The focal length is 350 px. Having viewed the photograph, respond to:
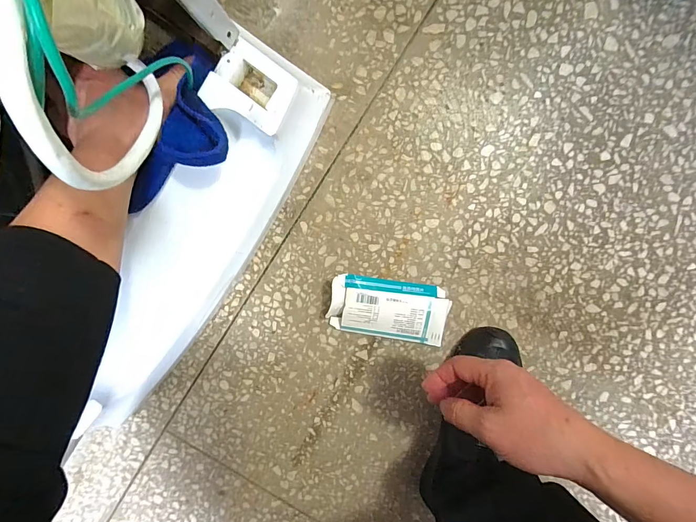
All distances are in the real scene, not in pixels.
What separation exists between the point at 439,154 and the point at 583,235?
20.6 centimetres

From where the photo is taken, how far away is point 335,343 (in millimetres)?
470

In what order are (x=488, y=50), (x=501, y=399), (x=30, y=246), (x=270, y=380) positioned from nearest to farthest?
(x=30, y=246)
(x=501, y=399)
(x=488, y=50)
(x=270, y=380)

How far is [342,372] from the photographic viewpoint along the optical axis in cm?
47.6

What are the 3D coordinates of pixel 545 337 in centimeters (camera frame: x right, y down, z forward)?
(26.0, 10.1, 46.2)

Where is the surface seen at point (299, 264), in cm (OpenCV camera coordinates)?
(-6.3, 0.5, 45.5)

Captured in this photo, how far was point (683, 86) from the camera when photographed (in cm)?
40.6

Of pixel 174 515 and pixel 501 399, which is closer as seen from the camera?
pixel 501 399

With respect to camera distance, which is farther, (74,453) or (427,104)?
(74,453)

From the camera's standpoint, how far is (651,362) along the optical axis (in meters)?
0.463

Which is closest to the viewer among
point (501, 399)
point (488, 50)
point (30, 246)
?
point (30, 246)

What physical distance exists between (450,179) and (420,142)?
2.28 inches

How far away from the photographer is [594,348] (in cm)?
46.1

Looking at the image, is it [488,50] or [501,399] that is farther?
[488,50]

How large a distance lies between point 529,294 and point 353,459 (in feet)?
1.082

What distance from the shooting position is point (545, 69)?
0.410 meters

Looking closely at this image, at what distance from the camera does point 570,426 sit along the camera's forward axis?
9.80 inches

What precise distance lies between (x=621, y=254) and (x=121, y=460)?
73.5 cm

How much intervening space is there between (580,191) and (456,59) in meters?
0.218

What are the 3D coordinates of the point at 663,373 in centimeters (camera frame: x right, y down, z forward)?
(41.4, 14.8, 46.2)

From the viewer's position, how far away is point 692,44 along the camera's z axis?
1.307ft

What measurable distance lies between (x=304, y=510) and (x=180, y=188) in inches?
18.73

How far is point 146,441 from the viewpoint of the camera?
1.647 ft
